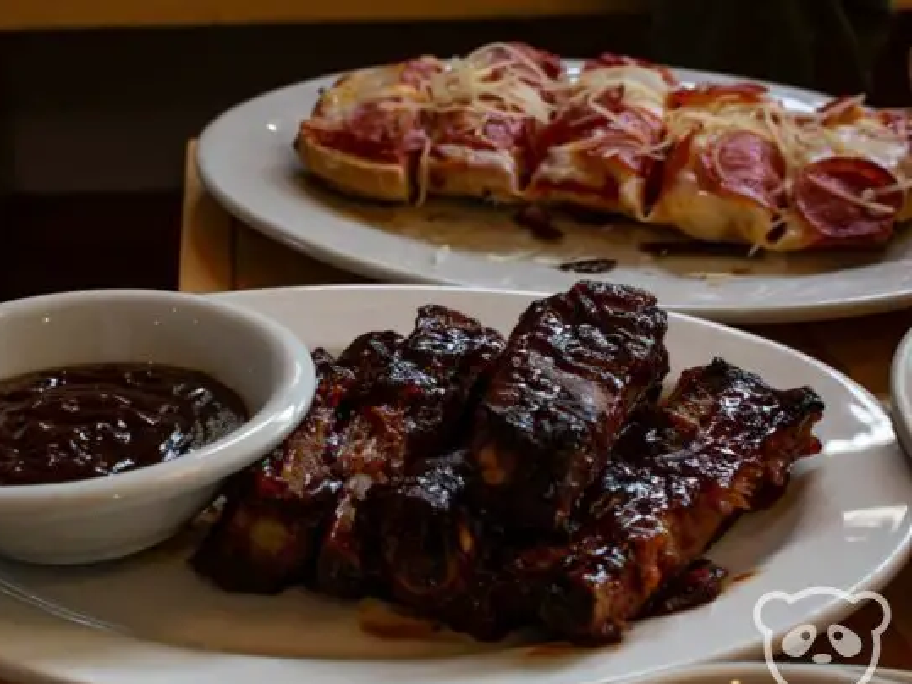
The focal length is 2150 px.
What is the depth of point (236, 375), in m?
0.600
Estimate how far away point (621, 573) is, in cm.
54.6
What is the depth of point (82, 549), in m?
0.563
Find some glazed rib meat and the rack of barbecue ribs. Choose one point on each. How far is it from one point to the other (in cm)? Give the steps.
Glazed rib meat: at (677, 495), depth: about 56.8 cm
Rack of barbecue ribs: at (513, 471), depth: about 54.2 cm
Gap in the image plane: about 4.6 cm
Depth gap = 56.8 - 54.2 = 2.6 cm
Distance = sqrt(gap in the image plane^2 + depth gap^2) = sqrt(4.6^2 + 2.6^2) = 5.3 cm
